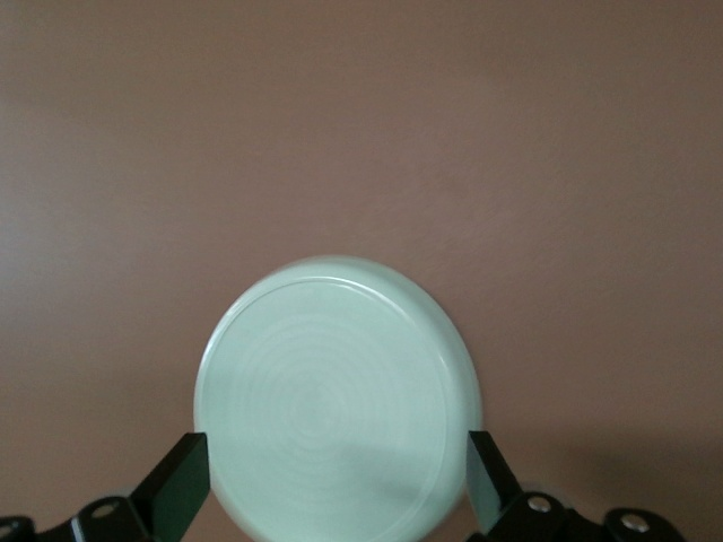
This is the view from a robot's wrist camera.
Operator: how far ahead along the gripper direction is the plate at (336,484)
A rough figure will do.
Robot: 9cm
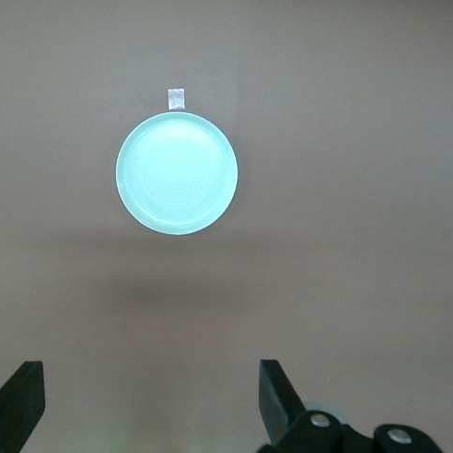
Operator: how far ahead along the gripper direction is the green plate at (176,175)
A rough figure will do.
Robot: 42cm
